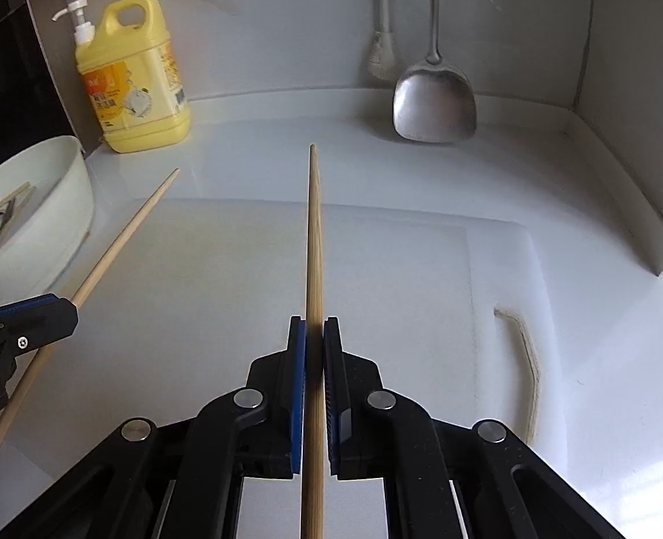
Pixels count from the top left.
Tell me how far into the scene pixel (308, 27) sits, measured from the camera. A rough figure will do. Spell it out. Thirty-six centimetres
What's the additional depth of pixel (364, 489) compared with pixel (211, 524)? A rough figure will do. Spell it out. Eleven centimetres
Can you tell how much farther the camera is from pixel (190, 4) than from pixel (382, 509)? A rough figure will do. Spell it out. Twenty centimetres
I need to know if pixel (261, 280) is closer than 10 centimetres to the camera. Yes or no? No
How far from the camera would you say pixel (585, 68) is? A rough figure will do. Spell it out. Thirty-two centimetres
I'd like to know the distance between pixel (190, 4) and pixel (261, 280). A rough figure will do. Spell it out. Thirty-nine centimetres
